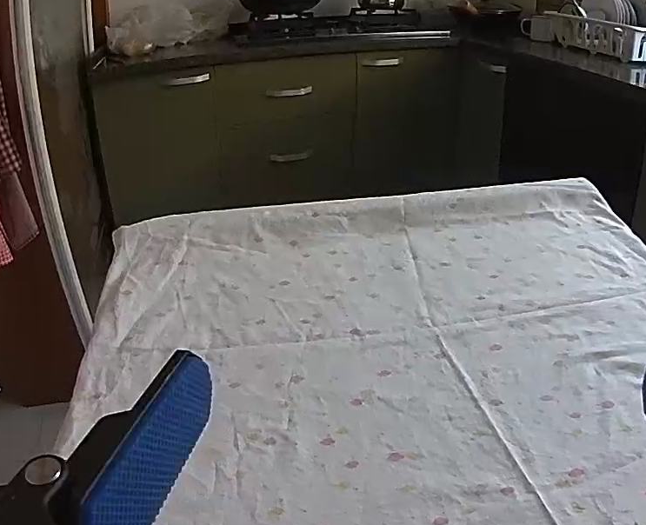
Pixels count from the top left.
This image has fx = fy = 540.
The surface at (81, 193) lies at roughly 1.393 m from the camera.
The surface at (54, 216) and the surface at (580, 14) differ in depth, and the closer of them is the surface at (54, 216).
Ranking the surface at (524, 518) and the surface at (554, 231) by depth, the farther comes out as the surface at (554, 231).
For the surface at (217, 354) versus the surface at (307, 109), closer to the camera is the surface at (217, 354).
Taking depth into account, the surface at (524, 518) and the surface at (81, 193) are 1.407 m apart.
